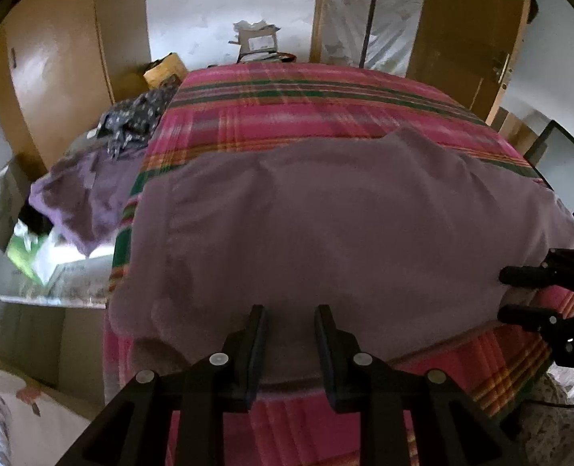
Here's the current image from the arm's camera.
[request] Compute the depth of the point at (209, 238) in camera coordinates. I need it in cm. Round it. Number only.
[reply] 14
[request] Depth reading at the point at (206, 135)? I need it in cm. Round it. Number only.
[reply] 26
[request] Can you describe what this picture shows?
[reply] A greyish-mauve cloth lies rumpled on a red surface with dark green stripes, with black gripper fingers at the bottom and right edges and other items in the background.
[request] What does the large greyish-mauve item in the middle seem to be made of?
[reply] soft fabric
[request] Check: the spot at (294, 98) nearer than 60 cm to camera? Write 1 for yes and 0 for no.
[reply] 1
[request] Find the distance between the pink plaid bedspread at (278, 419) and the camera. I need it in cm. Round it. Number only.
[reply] 10
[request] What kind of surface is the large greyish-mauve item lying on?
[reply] a red striped or plaid fabric covering
